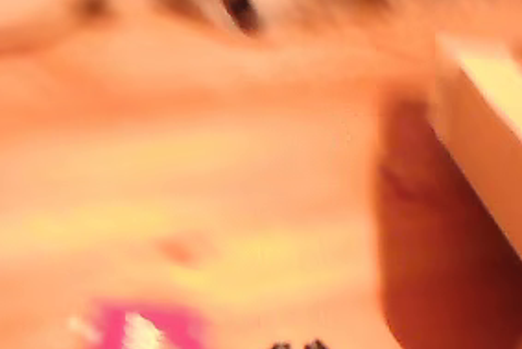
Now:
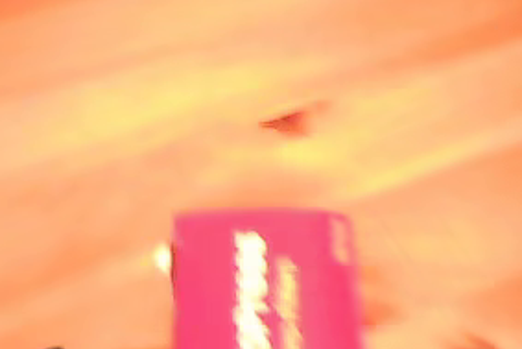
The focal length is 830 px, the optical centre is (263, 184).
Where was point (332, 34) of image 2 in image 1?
[221, 194]
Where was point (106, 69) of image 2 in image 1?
[47, 195]
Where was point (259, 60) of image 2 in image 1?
[163, 205]
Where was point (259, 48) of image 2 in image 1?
[164, 197]
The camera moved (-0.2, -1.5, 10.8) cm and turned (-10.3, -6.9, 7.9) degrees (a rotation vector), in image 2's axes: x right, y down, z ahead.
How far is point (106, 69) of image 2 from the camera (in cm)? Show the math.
Same point in image 1: (47, 195)
Lens distortion: small
With the camera's turn undone = (47, 195) rotated by (10.3, 6.9, -7.9) degrees = (142, 69)
Shift in x = 142 - 106 = 36 px
Pixels from centre = 142 - 263 = -121 px
Depth = (focal length * move right - pixels from centre * move ahead) / shift = (830 * (-0.2) - (-121) * 10.8) / 36 = (-166 - (-1306.8)) / 36 = 1140.8 / 36 = 31.7 cm
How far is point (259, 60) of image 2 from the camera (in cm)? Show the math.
Same point in image 1: (163, 205)
Lens distortion: small
With the camera's turn undone = (163, 205) rotated by (10.3, 6.9, -7.9) degrees = (256, 62)
Shift in x = 256 - 259 = -3 px, too small to triangulate
Depth by eye ≈ 31.9 cm
